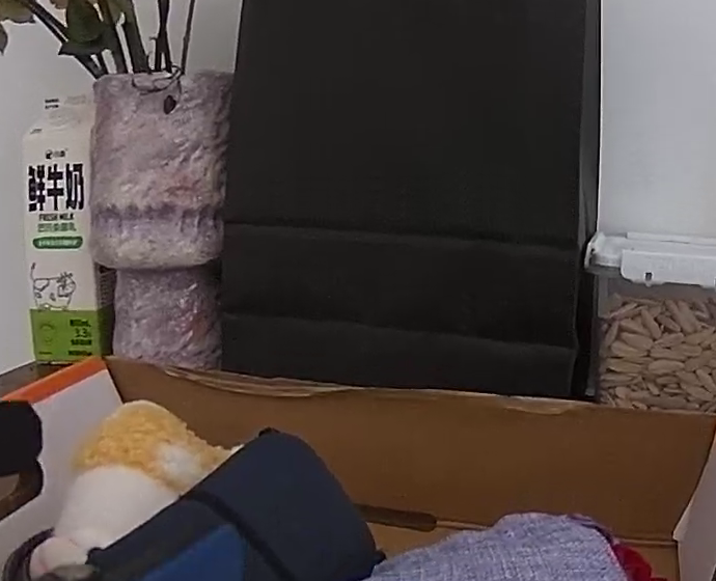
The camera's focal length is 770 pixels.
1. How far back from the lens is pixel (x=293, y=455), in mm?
285 millimeters
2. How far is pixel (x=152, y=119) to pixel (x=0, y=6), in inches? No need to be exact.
7 inches
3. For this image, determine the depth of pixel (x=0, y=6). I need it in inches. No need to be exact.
21 inches
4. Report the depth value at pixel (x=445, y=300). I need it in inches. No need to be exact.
19 inches
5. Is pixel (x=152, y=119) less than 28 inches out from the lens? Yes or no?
yes
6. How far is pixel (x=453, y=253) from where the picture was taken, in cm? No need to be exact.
49 centimeters
